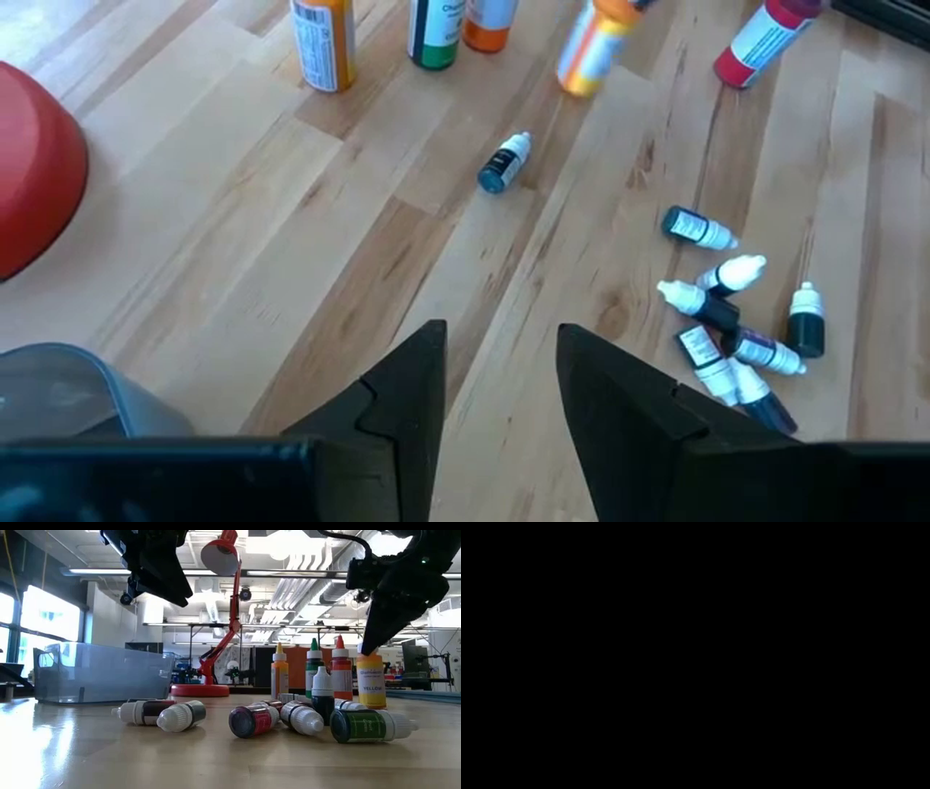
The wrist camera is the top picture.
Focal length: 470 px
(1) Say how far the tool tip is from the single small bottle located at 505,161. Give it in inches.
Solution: Roughly 7.8 in.
